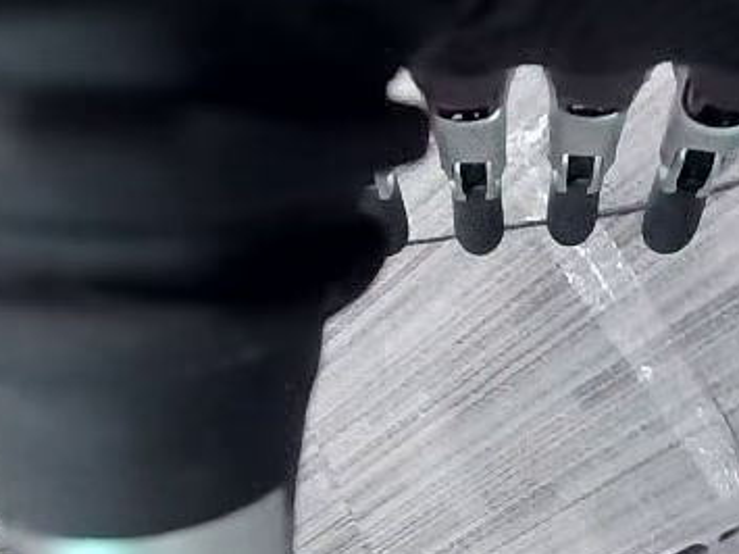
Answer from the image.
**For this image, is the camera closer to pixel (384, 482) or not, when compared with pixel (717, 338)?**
No

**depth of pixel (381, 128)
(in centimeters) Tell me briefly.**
Approximately 6.2 centimetres.

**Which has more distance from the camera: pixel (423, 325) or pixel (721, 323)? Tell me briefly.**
Pixel (423, 325) is further away.

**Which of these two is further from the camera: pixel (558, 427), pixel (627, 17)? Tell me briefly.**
Looks like pixel (558, 427).

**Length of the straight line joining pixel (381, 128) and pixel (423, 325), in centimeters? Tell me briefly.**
Roughly 65.6 centimetres.

